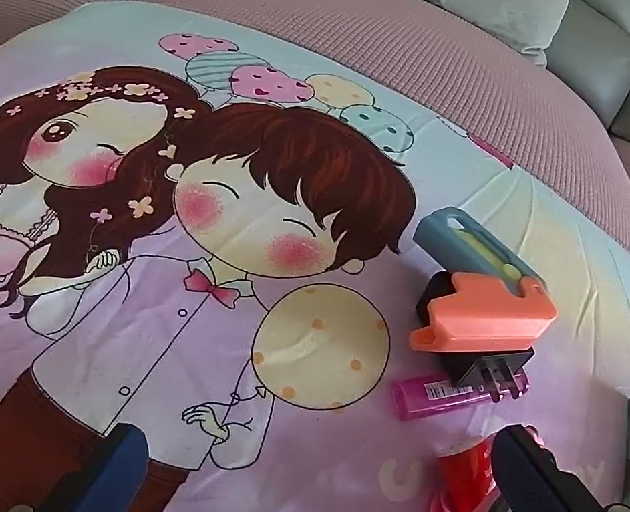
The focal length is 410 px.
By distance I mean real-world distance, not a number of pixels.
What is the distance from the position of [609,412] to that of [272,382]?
0.719 feet

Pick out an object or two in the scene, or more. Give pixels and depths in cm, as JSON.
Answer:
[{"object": "red tube", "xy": [466, 474], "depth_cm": 13.8}]

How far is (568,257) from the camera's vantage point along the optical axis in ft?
0.91

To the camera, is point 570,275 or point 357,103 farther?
point 357,103

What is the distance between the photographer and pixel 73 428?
0.13 m

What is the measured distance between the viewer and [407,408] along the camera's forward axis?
167 millimetres

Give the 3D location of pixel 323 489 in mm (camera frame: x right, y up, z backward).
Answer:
(3, -91, -142)

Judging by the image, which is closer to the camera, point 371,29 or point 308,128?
point 308,128

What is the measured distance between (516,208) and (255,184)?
0.648 feet

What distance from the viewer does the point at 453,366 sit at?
0.17 meters

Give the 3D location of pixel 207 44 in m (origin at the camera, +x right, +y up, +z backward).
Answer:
(-0.090, 0.184, -0.311)

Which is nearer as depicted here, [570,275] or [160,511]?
[160,511]

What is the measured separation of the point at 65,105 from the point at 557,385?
0.35 m

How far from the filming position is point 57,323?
15.0 cm

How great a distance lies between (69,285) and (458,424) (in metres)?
0.19

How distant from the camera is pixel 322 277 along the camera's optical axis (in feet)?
0.67

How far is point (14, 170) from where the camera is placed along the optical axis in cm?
18.5

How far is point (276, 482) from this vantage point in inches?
5.49
